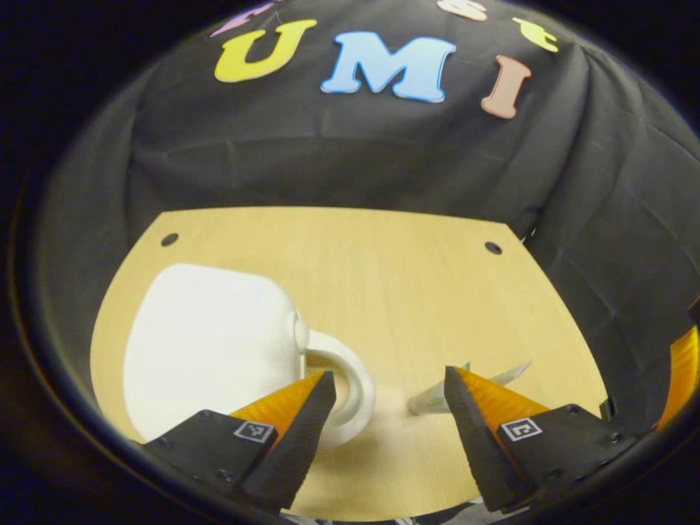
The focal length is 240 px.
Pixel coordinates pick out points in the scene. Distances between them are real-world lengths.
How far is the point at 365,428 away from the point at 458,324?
25.8 centimetres

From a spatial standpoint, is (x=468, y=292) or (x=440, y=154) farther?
(x=440, y=154)

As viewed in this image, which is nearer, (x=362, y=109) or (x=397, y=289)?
(x=397, y=289)

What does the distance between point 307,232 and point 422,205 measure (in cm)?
49.9

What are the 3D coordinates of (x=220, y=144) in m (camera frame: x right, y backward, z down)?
(-0.491, -0.646, -0.480)

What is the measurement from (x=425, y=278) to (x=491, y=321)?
0.549 ft

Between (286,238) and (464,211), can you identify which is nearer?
(286,238)

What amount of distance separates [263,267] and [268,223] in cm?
17.6

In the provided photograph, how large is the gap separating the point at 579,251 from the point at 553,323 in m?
0.42

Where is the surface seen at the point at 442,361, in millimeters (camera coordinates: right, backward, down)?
(140, -315, 178)

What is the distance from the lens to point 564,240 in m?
0.54

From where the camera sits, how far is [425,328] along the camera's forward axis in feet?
1.19

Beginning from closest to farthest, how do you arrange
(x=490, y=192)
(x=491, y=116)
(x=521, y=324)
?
(x=521, y=324), (x=491, y=116), (x=490, y=192)

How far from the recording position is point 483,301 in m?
0.41

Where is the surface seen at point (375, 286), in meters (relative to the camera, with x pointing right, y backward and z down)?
(0.046, -0.430, 0.052)

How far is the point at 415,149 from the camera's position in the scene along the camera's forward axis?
0.69m

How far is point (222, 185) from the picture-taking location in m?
0.76

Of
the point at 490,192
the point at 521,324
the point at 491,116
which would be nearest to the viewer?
the point at 521,324

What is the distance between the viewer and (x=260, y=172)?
741 mm

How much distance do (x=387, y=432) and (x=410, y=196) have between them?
80.9cm

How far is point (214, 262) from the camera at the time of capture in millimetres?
454

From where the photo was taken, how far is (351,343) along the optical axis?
33.8 centimetres

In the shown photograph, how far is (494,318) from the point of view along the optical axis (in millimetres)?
380
